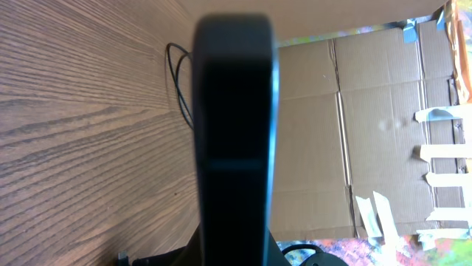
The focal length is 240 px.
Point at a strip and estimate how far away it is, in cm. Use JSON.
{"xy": [364, 204], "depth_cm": 98.1}
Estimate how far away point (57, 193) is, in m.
0.192
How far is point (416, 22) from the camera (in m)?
0.902
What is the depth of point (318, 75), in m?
0.971
